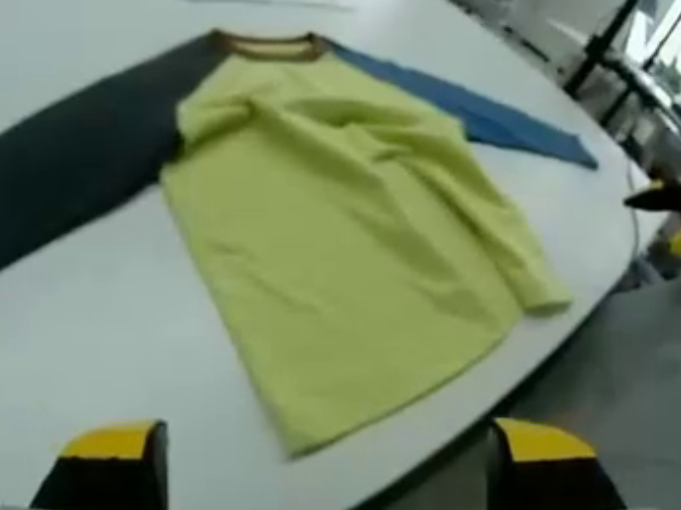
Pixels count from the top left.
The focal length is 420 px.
### distance the shirt at (338, 232) and the spot at pixel (6, 326)
A rough figure will do. Reply in plain English.
Estimated: 21 cm.

### How far away does the shirt at (338, 232) sit from the point where this was shot? A rough figure will do. Reply in plain English.
Depth: 28 cm.

### In this picture, how far from the camera is the spot at pixel (114, 450)? A rough figure will do. Reply in plain English.
Roughly 8 cm.

### Can you tell how far the spot at pixel (570, 314) is from the camera? A rough figure will do. Reply in plain English.
About 32 cm.

